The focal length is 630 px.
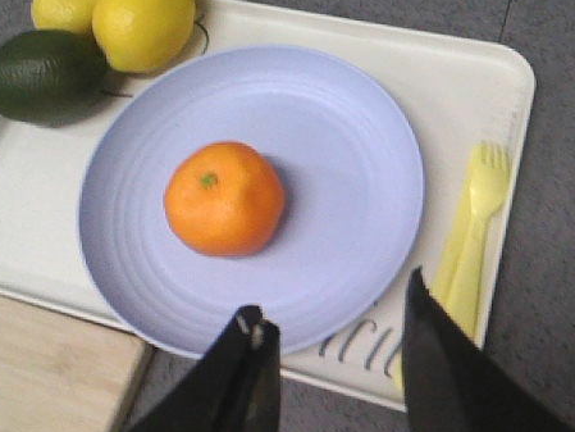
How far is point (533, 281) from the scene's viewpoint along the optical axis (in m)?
0.39

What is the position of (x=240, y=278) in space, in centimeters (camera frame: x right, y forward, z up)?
(-3.0, 41.4, -4.0)

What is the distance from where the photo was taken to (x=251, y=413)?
0.09 m

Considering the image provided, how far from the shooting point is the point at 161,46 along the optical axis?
1.476ft

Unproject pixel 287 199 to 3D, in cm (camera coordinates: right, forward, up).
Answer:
(0.0, 43.1, 1.1)

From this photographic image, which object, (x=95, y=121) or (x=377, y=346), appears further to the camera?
(x=95, y=121)

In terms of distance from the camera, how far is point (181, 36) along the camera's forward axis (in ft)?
1.51

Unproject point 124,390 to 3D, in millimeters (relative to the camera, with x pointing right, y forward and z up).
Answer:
(-96, 392, -103)

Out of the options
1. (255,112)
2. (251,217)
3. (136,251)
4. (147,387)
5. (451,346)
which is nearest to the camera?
(451,346)

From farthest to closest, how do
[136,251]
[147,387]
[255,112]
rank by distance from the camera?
[255,112] → [136,251] → [147,387]

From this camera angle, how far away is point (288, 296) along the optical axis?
0.40 m

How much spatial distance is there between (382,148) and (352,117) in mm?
33

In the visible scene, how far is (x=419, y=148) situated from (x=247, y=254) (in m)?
0.13

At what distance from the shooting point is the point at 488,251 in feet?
1.27

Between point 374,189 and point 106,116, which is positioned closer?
point 374,189

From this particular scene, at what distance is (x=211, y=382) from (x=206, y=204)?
285 millimetres

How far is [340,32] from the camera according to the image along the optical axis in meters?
0.47

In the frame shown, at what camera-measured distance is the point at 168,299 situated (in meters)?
0.42

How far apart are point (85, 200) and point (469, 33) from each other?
30.1 centimetres

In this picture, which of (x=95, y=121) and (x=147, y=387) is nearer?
(x=147, y=387)

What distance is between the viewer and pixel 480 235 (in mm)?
390

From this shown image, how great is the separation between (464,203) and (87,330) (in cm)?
25.0

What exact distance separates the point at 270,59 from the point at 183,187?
5.64 inches
